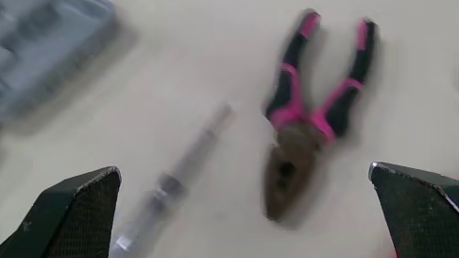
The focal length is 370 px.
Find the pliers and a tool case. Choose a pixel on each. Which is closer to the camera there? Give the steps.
Pliers: pixel (303, 133), depth: about 20.1 cm
Tool case: pixel (3, 29), depth: about 28.2 cm
Comparison: 20.1 < 28.2
Closer to the camera: pliers
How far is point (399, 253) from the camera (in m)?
0.089
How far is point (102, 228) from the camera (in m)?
0.088
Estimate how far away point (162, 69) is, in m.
0.255
